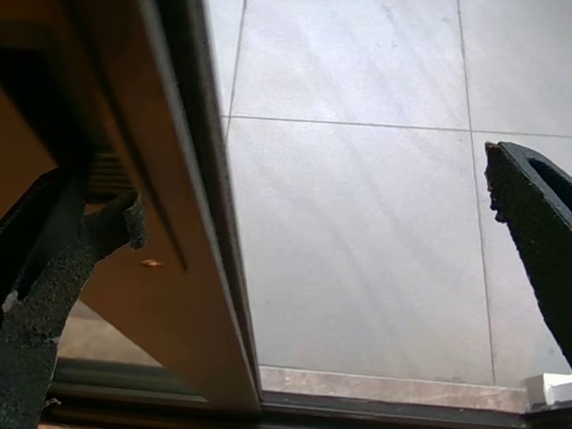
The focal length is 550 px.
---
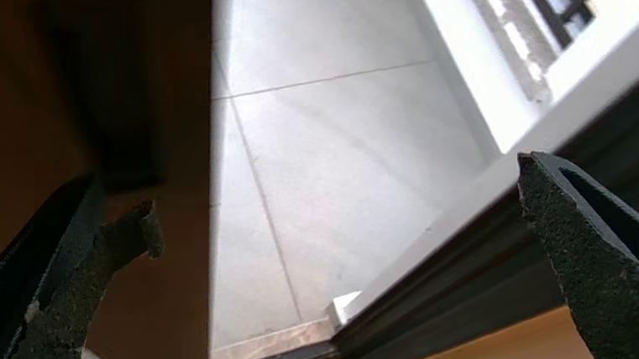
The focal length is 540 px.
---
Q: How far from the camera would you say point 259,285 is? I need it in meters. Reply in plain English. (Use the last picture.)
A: Along the camera's viewing axis, point 259,285 is 1.23m out.
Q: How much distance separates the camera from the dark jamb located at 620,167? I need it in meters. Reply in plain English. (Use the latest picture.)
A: The range from the camera to the dark jamb located at 620,167 is 0.40m.
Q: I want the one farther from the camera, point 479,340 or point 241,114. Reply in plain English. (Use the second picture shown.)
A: Comparing how far point 479,340 and point 241,114 are from the camera, the farther is point 241,114.
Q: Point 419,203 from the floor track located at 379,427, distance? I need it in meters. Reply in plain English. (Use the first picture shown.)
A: The actual distance between point 419,203 and the floor track located at 379,427 is close to 0.52m.
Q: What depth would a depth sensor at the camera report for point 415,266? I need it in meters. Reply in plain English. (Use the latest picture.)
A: Point 415,266 is at a depth of 0.74m.
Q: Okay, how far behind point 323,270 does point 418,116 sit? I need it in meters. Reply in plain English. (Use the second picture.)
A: The depth of point 418,116 exceeds that of point 323,270 by 0.26m.
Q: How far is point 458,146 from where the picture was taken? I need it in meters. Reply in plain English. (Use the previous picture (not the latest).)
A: The distance from the camera to point 458,146 is 1.39m.
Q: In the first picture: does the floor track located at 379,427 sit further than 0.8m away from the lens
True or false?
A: true
